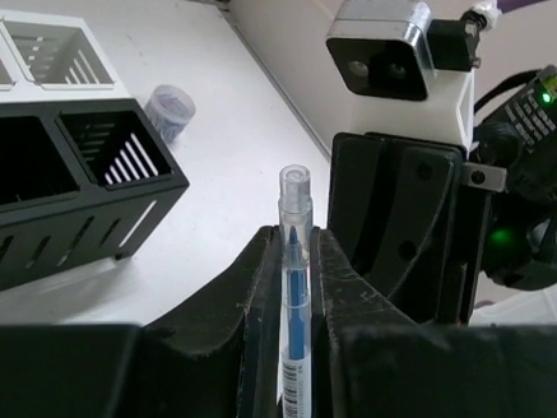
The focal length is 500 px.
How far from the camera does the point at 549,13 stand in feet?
2.256

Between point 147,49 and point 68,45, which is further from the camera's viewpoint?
point 147,49

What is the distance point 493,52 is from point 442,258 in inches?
26.01

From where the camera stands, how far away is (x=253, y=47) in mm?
1042

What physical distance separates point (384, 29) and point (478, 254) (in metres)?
0.107

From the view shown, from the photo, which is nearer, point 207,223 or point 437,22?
point 437,22

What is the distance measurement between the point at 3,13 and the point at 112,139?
14.0 cm

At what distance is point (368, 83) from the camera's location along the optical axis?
220 millimetres

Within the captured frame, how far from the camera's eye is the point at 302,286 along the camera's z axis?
133mm

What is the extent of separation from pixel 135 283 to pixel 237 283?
1.480 feet

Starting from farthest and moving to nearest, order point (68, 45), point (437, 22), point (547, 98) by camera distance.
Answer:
point (68, 45) → point (547, 98) → point (437, 22)

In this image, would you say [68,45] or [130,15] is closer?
[68,45]

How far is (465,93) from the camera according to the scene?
0.688 ft

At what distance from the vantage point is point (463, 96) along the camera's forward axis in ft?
0.682

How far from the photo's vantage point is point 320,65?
0.950 metres

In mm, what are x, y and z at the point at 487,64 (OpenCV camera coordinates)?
(333, -231, 761)

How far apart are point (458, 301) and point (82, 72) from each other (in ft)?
1.430

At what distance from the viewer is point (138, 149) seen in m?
0.481

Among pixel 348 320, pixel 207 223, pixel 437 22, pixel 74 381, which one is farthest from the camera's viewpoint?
pixel 207 223

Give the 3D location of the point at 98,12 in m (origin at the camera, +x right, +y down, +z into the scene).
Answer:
(-0.266, -0.292, 0.744)

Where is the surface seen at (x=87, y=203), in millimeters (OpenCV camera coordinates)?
(-143, -5, 386)

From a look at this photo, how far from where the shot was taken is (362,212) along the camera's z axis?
211mm
